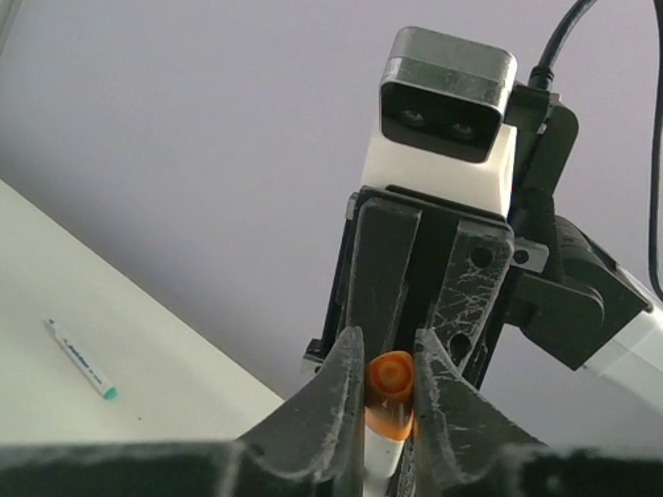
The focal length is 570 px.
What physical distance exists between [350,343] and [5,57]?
0.832 m

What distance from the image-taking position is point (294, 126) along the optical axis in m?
0.709

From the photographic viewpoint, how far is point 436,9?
0.627 m

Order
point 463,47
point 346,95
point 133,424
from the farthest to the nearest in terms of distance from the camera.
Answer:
point 346,95, point 133,424, point 463,47

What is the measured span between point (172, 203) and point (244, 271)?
130mm

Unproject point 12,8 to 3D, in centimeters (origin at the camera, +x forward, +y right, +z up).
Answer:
(76.6, -39.4, 29.9)

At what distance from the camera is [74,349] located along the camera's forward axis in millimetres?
619

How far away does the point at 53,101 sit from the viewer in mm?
793

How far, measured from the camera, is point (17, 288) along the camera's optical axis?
64.8cm

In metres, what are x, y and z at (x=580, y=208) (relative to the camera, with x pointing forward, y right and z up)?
(0.630, 0.290, 0.047)

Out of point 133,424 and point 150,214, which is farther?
point 150,214

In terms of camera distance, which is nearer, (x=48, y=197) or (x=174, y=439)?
(x=174, y=439)

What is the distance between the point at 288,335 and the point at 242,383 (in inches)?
3.81

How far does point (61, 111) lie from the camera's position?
0.794 meters

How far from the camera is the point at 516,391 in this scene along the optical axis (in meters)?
0.714

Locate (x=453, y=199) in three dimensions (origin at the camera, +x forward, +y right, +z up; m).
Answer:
(0.216, 0.047, 0.019)

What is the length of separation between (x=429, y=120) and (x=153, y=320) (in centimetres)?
60.6

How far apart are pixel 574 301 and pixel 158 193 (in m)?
0.628

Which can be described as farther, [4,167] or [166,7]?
[4,167]

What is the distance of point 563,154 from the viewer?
0.892ft

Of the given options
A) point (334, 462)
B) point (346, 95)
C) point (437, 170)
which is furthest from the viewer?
point (346, 95)

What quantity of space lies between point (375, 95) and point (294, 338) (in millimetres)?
342

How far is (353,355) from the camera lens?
0.122 meters
